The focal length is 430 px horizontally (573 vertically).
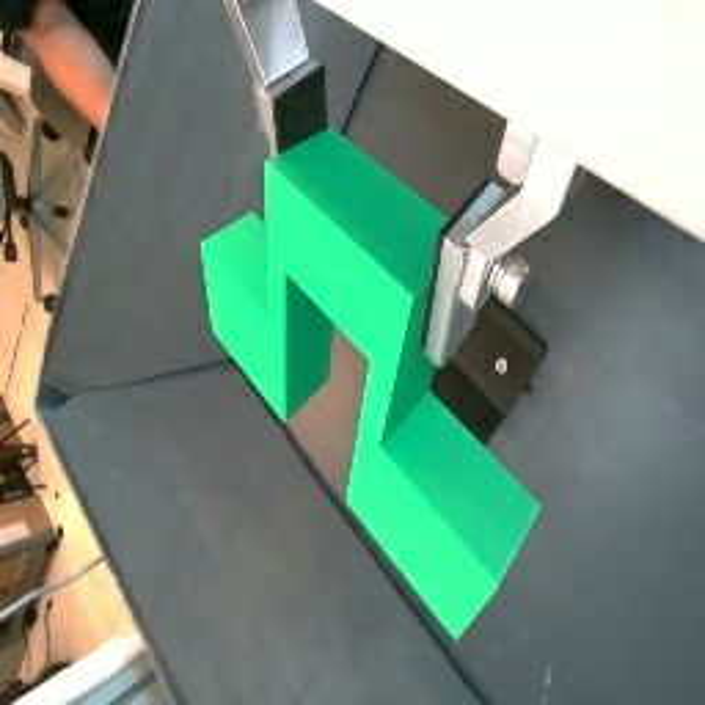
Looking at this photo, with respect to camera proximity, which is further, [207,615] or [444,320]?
[207,615]

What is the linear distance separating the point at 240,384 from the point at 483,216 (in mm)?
460

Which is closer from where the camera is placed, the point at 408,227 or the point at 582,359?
the point at 408,227

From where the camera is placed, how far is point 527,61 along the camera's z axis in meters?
0.068

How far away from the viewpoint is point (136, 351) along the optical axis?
0.517 m

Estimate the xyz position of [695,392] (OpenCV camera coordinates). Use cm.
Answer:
(26.2, 2.3, 31.8)

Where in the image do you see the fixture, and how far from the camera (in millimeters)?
(499, 364), 377 millimeters

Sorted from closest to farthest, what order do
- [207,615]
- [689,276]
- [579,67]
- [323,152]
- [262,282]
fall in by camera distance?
[579,67] → [323,152] → [262,282] → [689,276] → [207,615]

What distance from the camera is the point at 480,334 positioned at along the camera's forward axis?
38.9 cm

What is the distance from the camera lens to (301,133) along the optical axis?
144mm

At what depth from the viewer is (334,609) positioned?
42.7cm

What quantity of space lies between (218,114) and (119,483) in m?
0.319

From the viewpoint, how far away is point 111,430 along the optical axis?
501mm

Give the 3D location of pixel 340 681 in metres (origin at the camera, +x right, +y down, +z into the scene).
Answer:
(-0.005, 0.233, 0.402)

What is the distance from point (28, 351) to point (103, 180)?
2366 mm

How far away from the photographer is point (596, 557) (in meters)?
0.354

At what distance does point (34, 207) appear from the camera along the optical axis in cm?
223.9

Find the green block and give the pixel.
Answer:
[345,331]

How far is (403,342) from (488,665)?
375 mm
